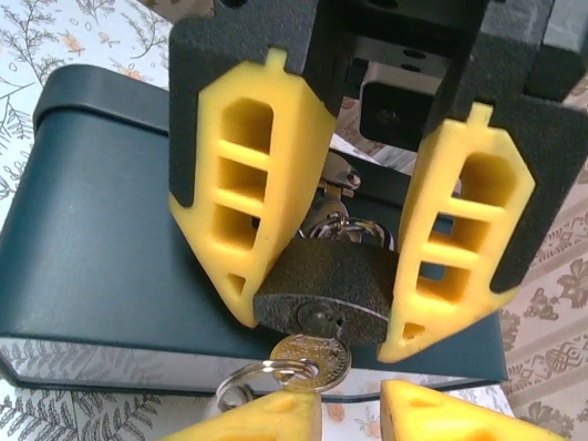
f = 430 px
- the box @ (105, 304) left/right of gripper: left
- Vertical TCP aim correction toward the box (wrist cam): up
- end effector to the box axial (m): 0.02
